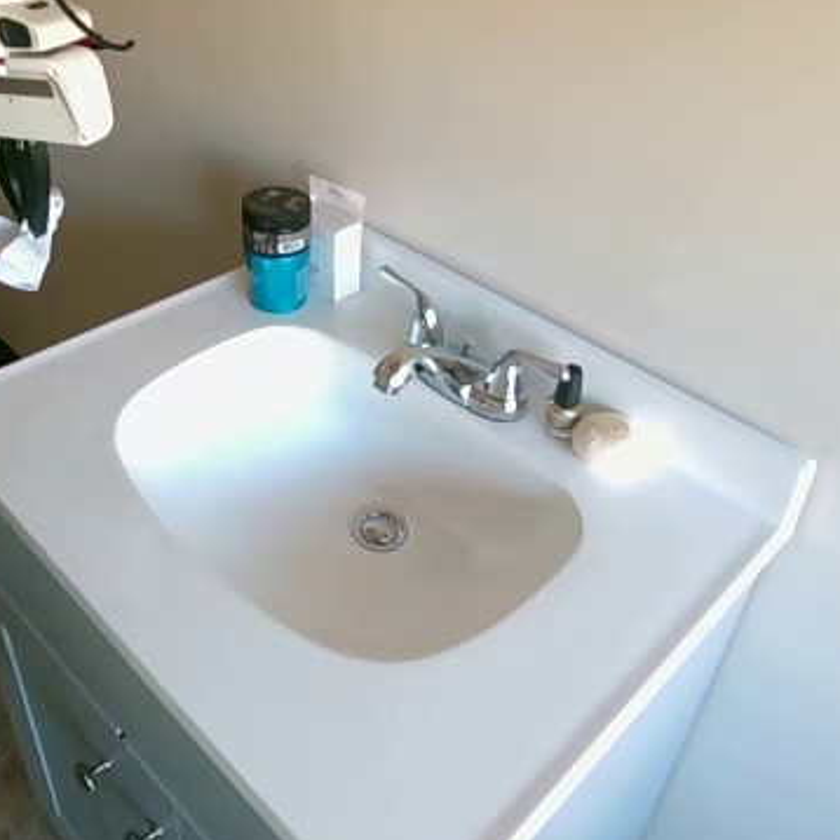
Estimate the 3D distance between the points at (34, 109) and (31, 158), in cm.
5.6
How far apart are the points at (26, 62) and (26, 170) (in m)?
0.113
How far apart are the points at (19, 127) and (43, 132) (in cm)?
2.6
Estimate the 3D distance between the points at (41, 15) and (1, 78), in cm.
7.1
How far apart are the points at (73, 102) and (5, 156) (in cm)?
11.9
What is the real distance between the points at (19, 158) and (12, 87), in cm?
6.7
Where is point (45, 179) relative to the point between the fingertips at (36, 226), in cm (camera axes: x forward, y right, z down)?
-2.5, 1.7, -4.0
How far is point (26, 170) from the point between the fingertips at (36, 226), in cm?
6.5
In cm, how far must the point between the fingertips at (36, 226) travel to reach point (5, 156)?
7.3
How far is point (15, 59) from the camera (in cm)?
75.3
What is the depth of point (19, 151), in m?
0.823
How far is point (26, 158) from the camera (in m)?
0.823
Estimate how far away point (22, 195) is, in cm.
84.9
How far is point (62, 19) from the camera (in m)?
0.752
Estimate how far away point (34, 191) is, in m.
0.841
